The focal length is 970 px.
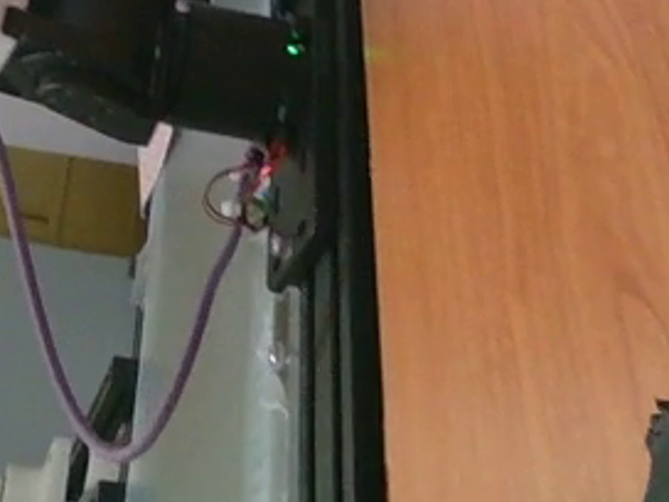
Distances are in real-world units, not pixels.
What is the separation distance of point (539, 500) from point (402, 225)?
0.120 metres

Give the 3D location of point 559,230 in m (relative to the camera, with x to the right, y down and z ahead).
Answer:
(0.054, -0.006, 0.247)

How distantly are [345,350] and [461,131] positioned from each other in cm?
11.0

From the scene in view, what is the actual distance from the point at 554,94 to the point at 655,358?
0.256 ft

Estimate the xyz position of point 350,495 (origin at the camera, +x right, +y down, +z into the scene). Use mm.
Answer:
(4, 83, 351)

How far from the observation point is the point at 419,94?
0.341m

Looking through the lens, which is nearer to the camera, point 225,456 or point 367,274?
point 367,274

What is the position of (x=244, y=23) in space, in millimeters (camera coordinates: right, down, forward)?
(-42, -108, 450)

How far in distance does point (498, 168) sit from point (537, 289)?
0.139ft

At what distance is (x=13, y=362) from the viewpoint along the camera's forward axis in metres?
3.193

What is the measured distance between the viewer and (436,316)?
0.306m

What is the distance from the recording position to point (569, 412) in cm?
23.5

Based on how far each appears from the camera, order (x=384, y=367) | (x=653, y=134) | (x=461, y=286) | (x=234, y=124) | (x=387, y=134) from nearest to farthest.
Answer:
(x=653, y=134) < (x=461, y=286) < (x=384, y=367) < (x=387, y=134) < (x=234, y=124)

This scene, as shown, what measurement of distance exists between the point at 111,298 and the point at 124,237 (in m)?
0.280

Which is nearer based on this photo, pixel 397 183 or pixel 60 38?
pixel 397 183

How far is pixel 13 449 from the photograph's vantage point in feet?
10.168

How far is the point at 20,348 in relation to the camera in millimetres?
3215

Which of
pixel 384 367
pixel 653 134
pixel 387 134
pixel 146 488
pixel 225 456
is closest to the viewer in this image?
pixel 653 134

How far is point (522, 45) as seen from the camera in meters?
0.277

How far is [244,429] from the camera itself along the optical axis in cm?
49.0

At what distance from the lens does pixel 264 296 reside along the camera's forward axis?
1.625ft

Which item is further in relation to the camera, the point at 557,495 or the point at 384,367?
the point at 384,367

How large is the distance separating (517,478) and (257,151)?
0.282 metres
